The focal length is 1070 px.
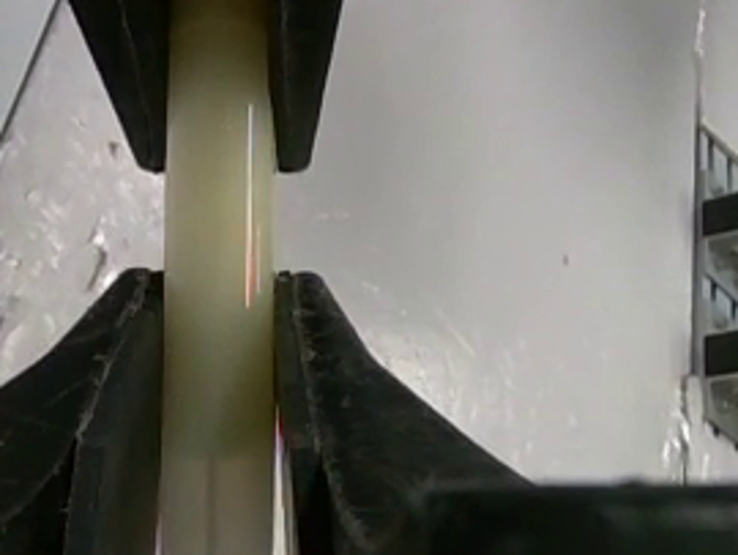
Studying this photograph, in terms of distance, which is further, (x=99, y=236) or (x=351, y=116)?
(x=351, y=116)

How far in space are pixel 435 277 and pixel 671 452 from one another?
24.7 centimetres

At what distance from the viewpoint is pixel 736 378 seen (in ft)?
2.496

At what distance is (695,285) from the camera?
2.576 ft

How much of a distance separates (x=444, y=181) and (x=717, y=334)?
0.305 metres

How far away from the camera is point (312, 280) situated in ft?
0.449

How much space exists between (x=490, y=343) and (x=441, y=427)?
485 millimetres

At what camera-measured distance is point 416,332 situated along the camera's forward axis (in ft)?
1.717

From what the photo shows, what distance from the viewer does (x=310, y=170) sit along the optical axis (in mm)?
488

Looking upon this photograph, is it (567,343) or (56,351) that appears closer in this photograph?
(56,351)

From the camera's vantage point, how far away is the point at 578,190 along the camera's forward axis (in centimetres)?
68.2

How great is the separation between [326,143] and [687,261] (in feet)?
1.246

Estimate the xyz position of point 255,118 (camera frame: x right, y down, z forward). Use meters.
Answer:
(-0.015, -0.021, 0.138)

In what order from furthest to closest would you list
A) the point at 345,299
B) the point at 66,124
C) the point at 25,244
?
the point at 345,299 > the point at 66,124 > the point at 25,244

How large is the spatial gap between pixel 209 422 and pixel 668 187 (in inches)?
27.93

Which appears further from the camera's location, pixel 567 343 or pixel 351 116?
pixel 567 343

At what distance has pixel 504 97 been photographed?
2.092 feet

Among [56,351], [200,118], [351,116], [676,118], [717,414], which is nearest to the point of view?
[56,351]

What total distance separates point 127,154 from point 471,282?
22.4cm

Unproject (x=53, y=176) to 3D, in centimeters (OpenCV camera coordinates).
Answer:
(-11.4, -3.6, 37.6)

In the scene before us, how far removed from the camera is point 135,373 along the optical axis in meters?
0.103

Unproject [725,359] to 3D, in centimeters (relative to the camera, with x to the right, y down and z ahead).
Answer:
(24.3, 5.4, 76.7)

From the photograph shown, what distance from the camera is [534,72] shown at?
2.199ft
